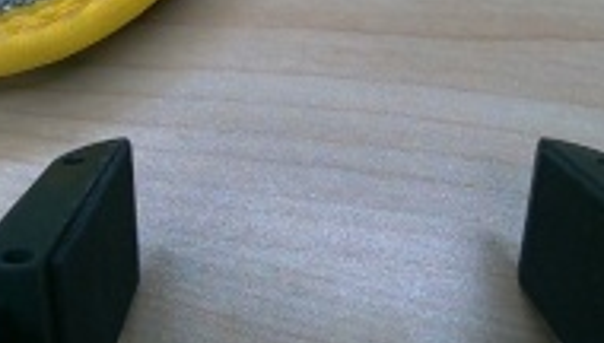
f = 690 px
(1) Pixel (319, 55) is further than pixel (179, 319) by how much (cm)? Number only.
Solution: 2.3
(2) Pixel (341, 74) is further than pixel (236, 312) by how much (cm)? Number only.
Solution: 2.1
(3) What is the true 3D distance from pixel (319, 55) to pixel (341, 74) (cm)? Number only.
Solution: 0.6
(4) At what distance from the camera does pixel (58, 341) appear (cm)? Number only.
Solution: 6.6
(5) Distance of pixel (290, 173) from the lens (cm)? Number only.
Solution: 11.9
